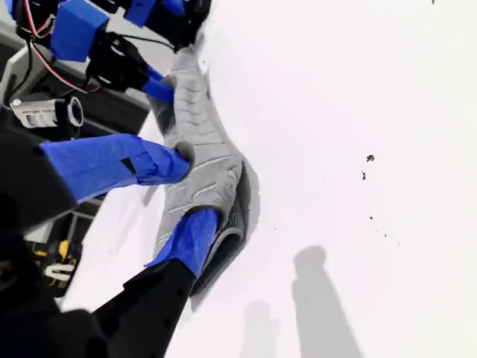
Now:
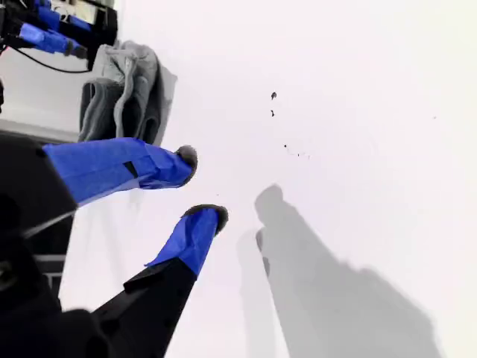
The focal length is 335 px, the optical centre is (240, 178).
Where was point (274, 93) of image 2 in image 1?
[371, 156]
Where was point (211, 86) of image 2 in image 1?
[299, 116]
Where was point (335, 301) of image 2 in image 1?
out of view
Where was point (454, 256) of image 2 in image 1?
out of view
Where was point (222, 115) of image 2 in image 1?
[304, 152]
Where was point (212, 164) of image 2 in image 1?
[279, 197]
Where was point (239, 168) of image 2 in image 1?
[309, 215]
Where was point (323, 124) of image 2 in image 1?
[425, 216]
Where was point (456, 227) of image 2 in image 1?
out of view
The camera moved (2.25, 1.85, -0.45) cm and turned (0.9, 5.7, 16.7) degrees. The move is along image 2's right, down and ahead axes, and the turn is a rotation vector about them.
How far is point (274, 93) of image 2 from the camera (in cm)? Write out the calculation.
In image 1: (371, 156)
Lens distortion: small
With the camera's turn undone = (371, 156) rotated by (-0.9, -5.7, -16.7) degrees = (324, 131)
Parallax in x = 324 - 274 = 50 px
Pixels from centre = 324 - 240 = 84 px
Depth = (focal length × move right - pixels from centre × move ahead) / parallax = (335 × 2.25 - 84 × (-0.45)) / 50 = (753.75 - (-37.8)) / 50 = 791.55 / 50 = 15.8 cm
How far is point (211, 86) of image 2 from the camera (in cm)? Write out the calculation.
In image 1: (299, 116)
Lens distortion: small
With the camera's turn undone = (299, 116) rotated by (-0.9, -5.7, -16.7) degrees = (246, 113)
Parallax in x = 246 - 211 = 35 px
Pixels from centre = 246 - 240 = 6 px
Depth = (focal length × move right - pixels from centre × move ahead) / parallax = (335 × 2.25 - 6 × (-0.45)) / 35 = (753.75 - (-2.7)) / 35 = 756.45 / 35 = 21.6 cm
